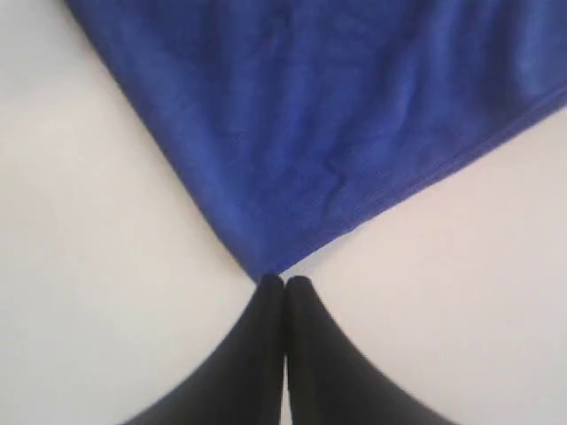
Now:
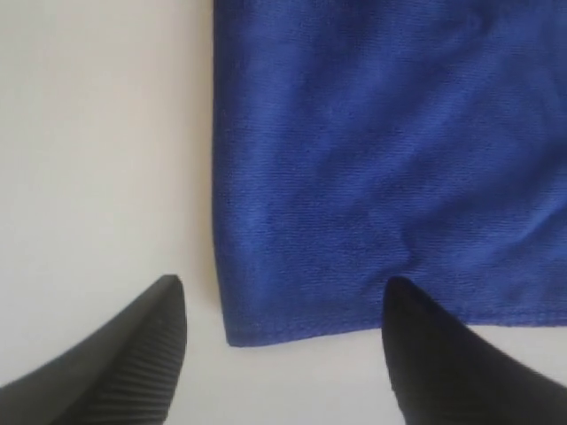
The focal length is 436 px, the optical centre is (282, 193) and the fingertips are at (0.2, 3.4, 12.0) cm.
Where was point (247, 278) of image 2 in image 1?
[247, 245]
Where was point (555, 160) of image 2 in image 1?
[390, 60]
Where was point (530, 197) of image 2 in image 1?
[388, 94]
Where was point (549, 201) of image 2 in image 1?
[402, 86]
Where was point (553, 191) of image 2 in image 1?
[400, 80]
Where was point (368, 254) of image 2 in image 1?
[312, 191]
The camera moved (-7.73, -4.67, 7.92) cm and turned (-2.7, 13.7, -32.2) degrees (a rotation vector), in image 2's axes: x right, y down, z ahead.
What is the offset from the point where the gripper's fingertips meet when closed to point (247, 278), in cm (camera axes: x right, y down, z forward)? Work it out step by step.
In image 1: (247, 245)
Lens distortion: small
Without the rotation = (247, 245) rotated by (2.7, -13.7, 32.2) degrees = (125, 170)
Shift in x = 125 - 247 = -122 px
Pixels from centre = 125 - 282 = -157 px
Depth = (focal length * move right - pixels from centre * move ahead) / shift = (436 * (-7.73) - (-157) * 7.92) / (-122) = (-3370.28 - (-1243.44)) / (-122) = -2126.84 / (-122) = 17.4 cm
Right of the camera = (x - centre x) * depth / focal length = (247 - 282) * 17.4 / 436 = -1.4 cm
Down from the camera = (y - centre y) * depth / focal length = (278 - 193) * 17.4 / 436 = 3.4 cm
Offset = (right, down, depth) - fingertips = (-1.4, 3.4, 17.4) - (0.2, 3.4, 12.0) = (-1.6, 0.0, 5.4) cm
Between the fingers? no
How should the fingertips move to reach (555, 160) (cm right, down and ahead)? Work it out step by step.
In image 1: (390, 60)
Lens distortion: small
Without the rotation = (390, 60) rotated by (2.7, -13.7, 32.2) degrees = (347, 93)
Shift in x = 347 - 555 = -208 px
Pixels from centre = 347 - 282 = 65 px
Depth = (focal length * move right - pixels from centre * move ahead) / shift = (436 * (-7.73) - 65 * 7.92) / (-208) = (-3370.28 - 514.8) / (-208) = -3885.08 / (-208) = 18.7 cm
Right of the camera = (x - centre x) * depth / focal length = (555 - 282) * 18.7 / 436 = 11.7 cm
Down from the camera = (y - centre y) * depth / focal length = (160 - 193) * 18.7 / 436 = -1.4 cm
Offset = (right, down, depth) - fingertips = (11.7, -1.4, 18.7) - (0.2, 3.4, 12.0) = (11.5, -4.8, 6.7) cm
Between the fingers? no
